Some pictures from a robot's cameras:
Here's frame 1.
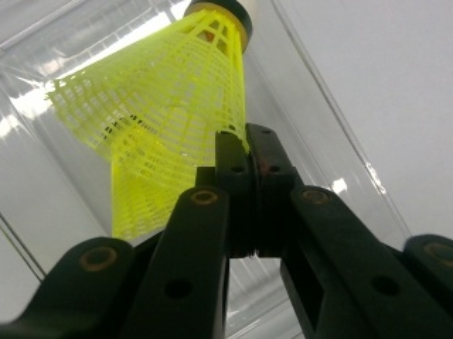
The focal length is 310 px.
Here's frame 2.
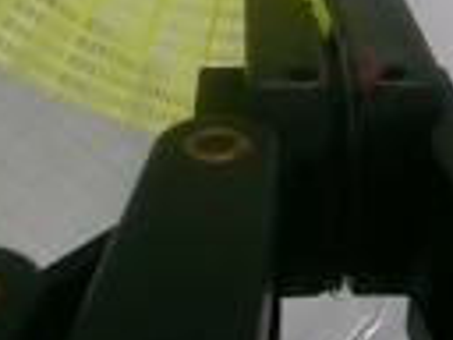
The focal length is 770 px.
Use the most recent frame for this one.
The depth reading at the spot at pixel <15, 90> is 23.3 cm.
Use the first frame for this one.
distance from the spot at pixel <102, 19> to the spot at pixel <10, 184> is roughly 12.6 cm
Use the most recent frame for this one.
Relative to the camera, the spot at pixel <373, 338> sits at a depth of 25.2 cm.
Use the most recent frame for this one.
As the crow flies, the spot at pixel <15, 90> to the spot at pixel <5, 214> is 3.7 cm.
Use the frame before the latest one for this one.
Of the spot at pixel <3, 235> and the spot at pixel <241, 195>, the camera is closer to the spot at pixel <241, 195>.
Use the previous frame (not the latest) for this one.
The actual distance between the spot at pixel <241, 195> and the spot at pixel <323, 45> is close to 16.8 cm.
